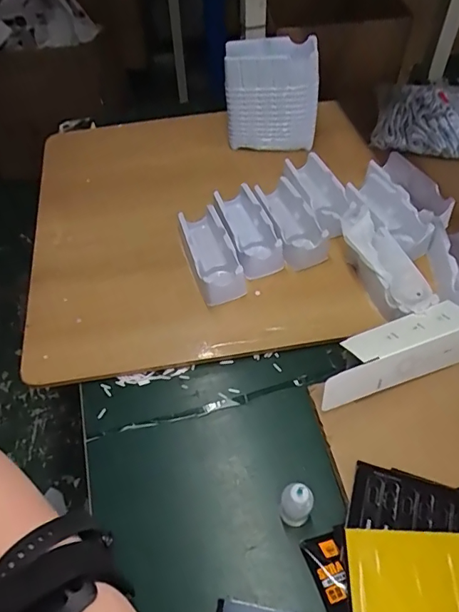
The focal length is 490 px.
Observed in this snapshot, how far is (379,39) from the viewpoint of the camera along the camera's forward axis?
1214 millimetres

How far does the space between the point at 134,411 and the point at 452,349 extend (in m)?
0.436

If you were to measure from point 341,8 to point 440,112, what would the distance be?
2.043 ft

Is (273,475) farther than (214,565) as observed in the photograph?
Yes

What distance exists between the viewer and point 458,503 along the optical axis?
55.2 centimetres

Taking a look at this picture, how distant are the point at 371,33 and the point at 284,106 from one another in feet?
1.560

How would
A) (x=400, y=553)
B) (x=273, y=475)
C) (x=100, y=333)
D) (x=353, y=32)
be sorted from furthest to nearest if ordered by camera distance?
(x=353, y=32), (x=100, y=333), (x=273, y=475), (x=400, y=553)

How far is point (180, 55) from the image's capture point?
2.405 meters

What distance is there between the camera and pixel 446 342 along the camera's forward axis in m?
0.636

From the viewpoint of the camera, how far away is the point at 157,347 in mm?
739

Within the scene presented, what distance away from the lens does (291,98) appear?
90.2 cm

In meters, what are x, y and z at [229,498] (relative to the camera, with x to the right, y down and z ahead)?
(0.000, 0.236, 0.597)

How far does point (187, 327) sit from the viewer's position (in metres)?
0.736

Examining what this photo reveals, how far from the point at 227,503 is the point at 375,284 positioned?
15.21 inches

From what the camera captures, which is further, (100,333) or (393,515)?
(100,333)

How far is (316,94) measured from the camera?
0.891 metres

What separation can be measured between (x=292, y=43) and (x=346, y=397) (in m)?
0.643

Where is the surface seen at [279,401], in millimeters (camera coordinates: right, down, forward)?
(68, 131, 667)

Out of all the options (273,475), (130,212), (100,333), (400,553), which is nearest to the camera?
(400,553)

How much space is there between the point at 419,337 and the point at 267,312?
0.222 meters

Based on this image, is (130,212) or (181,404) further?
(130,212)

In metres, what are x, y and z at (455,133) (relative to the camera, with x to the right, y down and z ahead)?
(0.430, -0.330, 0.926)

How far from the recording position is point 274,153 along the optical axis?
3.246 ft
